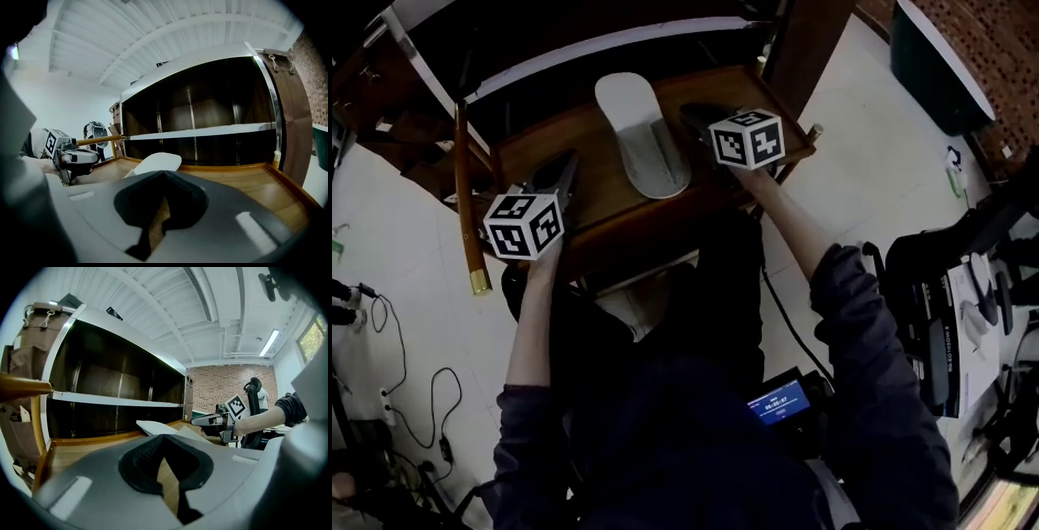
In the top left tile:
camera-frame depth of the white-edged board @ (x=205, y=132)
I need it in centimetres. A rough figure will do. ~25 centimetres
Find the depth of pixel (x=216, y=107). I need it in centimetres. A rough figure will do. ~55 centimetres
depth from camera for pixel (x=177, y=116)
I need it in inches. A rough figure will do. ~29 inches
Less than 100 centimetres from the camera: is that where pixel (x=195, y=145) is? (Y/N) Y
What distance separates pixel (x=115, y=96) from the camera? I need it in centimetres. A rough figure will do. ~270 centimetres
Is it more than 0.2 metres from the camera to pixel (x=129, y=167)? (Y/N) Y
